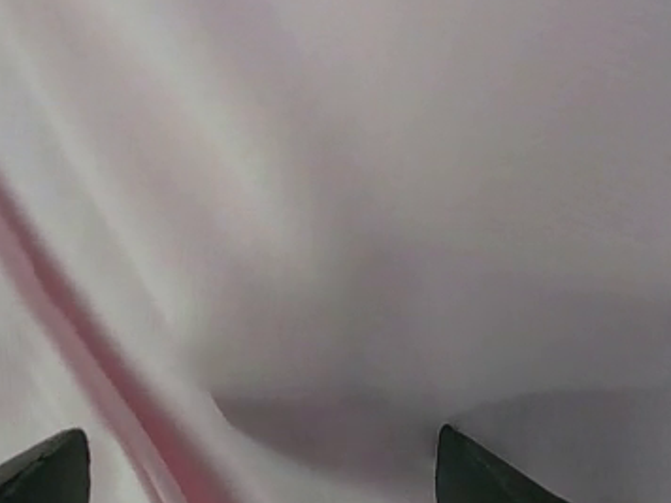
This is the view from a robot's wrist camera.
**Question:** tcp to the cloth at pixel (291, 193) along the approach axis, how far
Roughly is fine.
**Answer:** Close to 3 cm.

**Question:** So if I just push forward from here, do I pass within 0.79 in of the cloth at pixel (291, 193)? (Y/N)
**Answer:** N

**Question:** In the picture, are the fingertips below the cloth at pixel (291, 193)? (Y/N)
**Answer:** Y.

